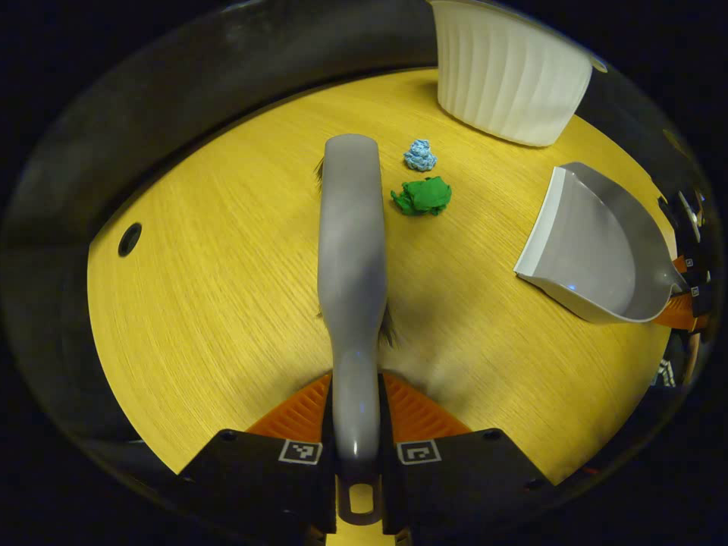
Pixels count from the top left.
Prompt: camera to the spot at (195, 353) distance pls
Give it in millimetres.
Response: 141

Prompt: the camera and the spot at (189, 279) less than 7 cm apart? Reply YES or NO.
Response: NO.

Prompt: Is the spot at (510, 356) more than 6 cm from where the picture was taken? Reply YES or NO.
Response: YES.

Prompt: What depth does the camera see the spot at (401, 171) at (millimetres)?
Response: 200

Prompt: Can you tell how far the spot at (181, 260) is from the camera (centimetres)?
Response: 17.3

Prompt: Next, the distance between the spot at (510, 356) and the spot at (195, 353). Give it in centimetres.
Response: 22.8

